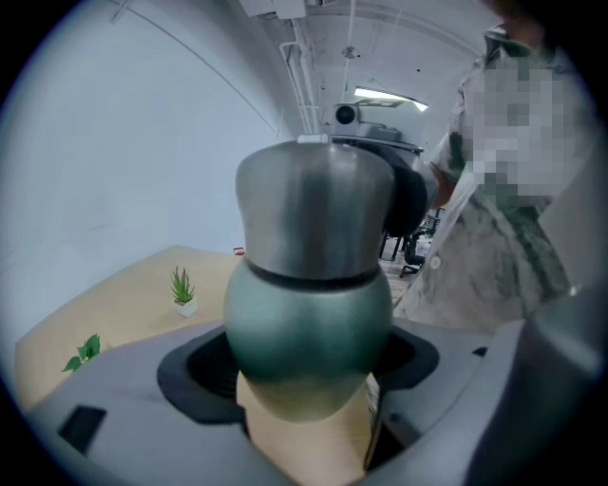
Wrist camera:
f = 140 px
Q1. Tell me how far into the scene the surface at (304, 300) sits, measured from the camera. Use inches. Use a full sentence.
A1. Relative to the camera, the surface at (304, 300) sits at a depth of 3.2 inches.

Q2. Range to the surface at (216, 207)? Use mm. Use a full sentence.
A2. The camera is separated from the surface at (216, 207) by 1154 millimeters.

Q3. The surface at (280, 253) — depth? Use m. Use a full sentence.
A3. The z-distance from the camera to the surface at (280, 253) is 0.079 meters.

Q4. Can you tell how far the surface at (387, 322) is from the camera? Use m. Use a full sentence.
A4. The surface at (387, 322) lies at roughly 0.090 meters from the camera.

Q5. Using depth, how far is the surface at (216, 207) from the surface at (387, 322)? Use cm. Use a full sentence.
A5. distance from the surface at (216, 207) to the surface at (387, 322) is roughly 141.8 centimeters

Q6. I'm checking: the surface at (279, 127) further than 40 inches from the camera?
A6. Yes

